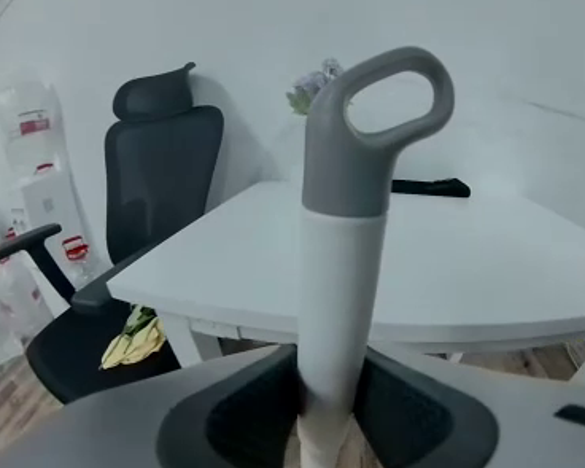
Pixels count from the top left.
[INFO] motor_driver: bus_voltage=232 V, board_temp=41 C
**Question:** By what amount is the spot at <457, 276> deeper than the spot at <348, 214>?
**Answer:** The distance from the camera to the spot at <457, 276> minus the distance to the spot at <348, 214> comes out to 198 mm.

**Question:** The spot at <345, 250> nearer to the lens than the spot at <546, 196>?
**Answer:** yes

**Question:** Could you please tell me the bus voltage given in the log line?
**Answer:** 232 V

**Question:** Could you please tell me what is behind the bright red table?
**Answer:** The table is white rather than red, and there is a plain, pale wall behind it.

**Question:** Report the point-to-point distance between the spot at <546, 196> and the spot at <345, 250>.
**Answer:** Measured in 3D, the distance from the spot at <546, 196> to the spot at <345, 250> is 1027 mm.

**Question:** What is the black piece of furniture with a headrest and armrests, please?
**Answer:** An office chair.

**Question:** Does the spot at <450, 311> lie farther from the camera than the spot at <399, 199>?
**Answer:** no

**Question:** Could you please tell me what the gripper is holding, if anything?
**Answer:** The gripper is holding a white handle with a grey looped end.

